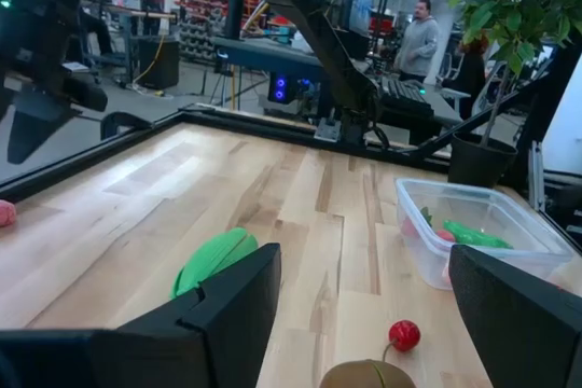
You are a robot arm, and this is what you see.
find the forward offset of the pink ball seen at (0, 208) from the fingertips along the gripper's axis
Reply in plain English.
About 21.1 cm along the axis.
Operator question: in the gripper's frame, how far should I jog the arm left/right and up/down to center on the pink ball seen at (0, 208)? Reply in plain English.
Shift 33.3 cm to the left and 6.8 cm down.
